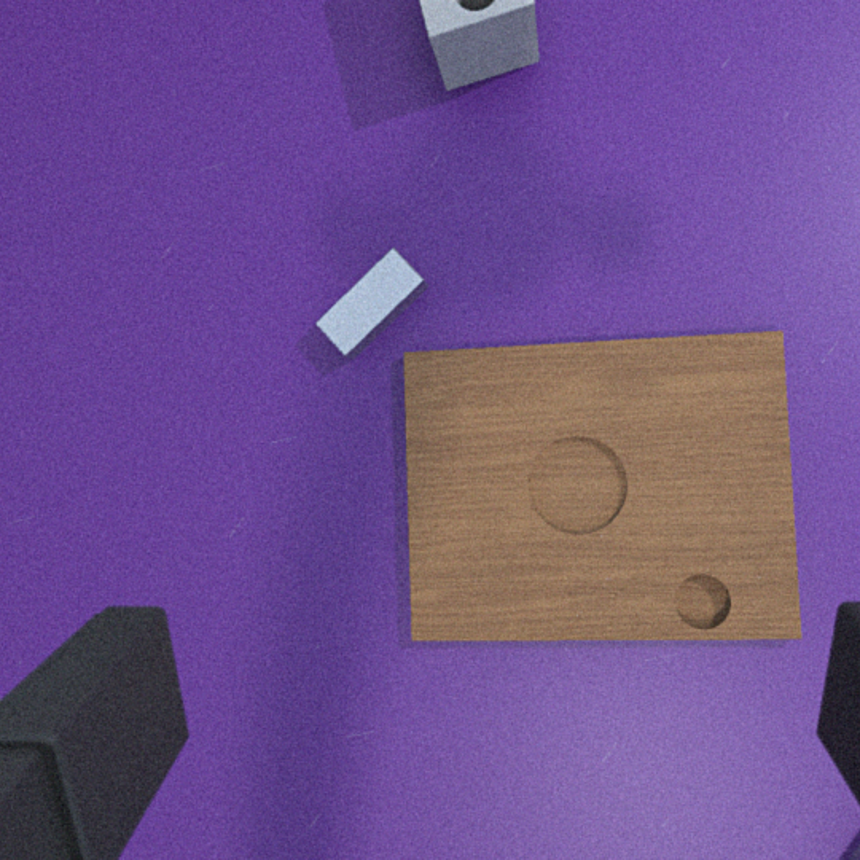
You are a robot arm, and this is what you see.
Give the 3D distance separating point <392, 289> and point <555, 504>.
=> 149 mm.
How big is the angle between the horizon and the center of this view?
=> 77 degrees.
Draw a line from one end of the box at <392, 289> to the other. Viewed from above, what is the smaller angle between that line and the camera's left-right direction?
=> 43 degrees.
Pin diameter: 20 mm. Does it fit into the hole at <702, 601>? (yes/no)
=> Yes.
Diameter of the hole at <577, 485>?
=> 53 mm.
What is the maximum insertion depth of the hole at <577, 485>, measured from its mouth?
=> 4 mm.
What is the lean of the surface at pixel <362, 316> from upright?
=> 90 degrees.
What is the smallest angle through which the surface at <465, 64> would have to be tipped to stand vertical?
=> 0 degrees.
